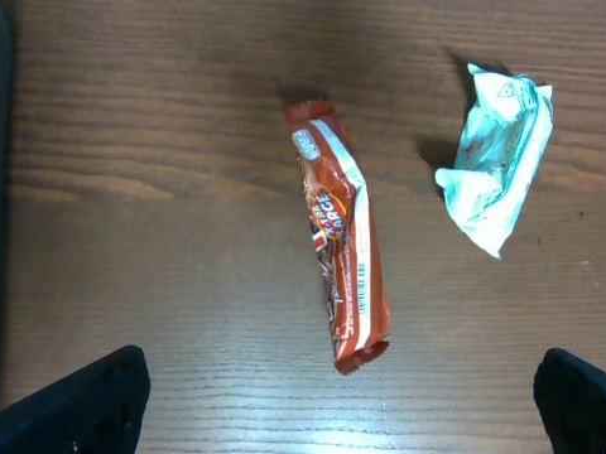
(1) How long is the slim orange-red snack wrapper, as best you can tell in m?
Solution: Somewhere around 0.168 meters.
